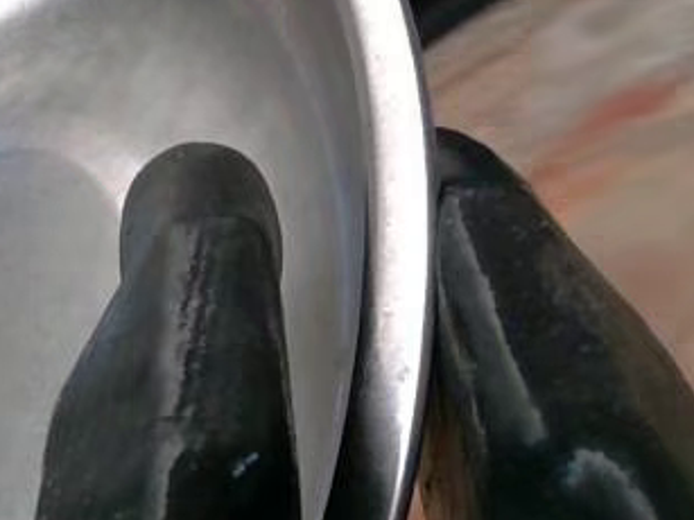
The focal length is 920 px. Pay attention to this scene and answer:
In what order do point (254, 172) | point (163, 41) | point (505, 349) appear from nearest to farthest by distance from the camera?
point (505, 349) → point (254, 172) → point (163, 41)

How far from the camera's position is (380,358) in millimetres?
70

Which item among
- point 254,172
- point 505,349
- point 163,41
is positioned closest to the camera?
point 505,349

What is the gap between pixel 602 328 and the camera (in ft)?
0.224

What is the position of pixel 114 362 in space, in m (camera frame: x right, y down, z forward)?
(-0.017, 0.008, 0.066)

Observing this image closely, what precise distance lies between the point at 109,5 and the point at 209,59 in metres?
0.030

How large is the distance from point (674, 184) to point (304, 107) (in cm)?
32.4

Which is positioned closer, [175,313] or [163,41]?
[175,313]

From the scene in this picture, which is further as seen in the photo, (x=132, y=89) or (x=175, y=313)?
(x=132, y=89)

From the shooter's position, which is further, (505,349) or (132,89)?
(132,89)

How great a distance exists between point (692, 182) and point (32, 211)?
31.8 cm

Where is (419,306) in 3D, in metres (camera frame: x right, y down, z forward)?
(0.005, 0.004, 0.070)

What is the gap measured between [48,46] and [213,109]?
4.9 centimetres

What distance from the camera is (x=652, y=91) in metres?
0.466

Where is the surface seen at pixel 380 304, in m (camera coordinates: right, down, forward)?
(0.002, 0.003, 0.071)

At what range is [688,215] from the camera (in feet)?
1.263

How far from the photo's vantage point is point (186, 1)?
139mm

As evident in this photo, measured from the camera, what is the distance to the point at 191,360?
0.205ft

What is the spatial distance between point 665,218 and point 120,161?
29.9 cm

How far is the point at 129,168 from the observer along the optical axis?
0.467ft

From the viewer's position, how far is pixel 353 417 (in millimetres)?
69

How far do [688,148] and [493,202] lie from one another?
1.207 ft

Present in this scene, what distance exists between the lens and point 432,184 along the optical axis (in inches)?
2.99
